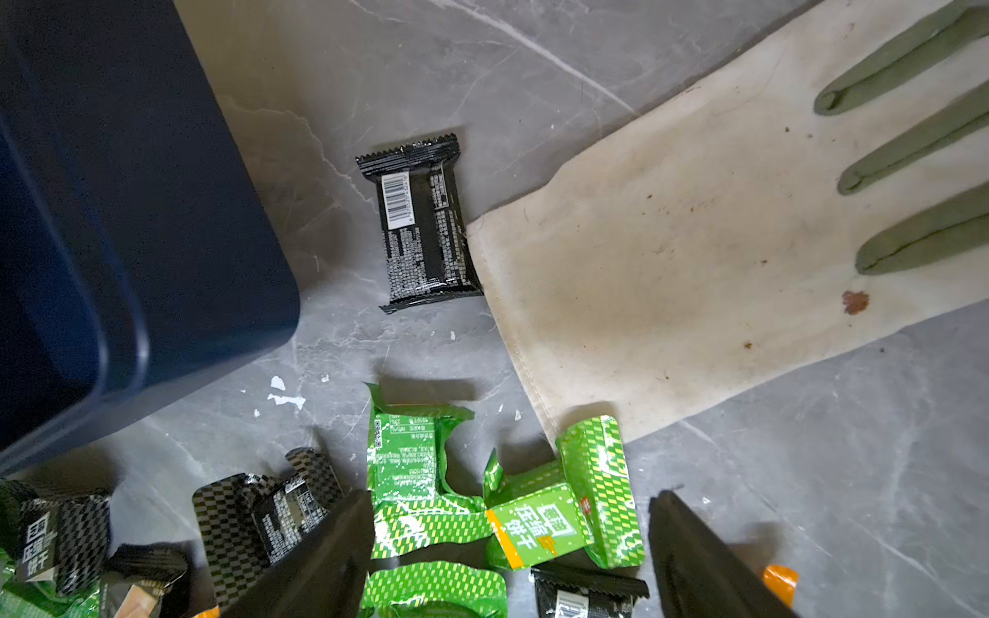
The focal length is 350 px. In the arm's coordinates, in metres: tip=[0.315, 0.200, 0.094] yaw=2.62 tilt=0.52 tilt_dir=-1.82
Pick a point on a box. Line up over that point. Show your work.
Box: at (133, 213)
Where the gripper would land: (530, 420)
Error right in the picture ≈ -0.117 m
Error up in the picture ≈ 0.078 m
Picture right, in the arm's axes = (cos(yaw), sin(yaw)) = (cos(2.62), sin(2.62)) = (-0.867, 0.498)
Picture up, in the arm's axes = (-sin(yaw), cos(yaw)) = (-0.498, -0.867)
Move = error right × picture right + error up × picture up = -0.117 × (-0.867, 0.498) + 0.078 × (-0.498, -0.867) = (0.063, -0.126) m
Target = tip + move = (0.315, 0.200) + (0.063, -0.126) = (0.378, 0.074) m
Distance to move = √(0.063² + (-0.126)²) = 0.141 m
Lined up to begin with (within 0.02 m)? 0.141 ≥ 0.02, so no
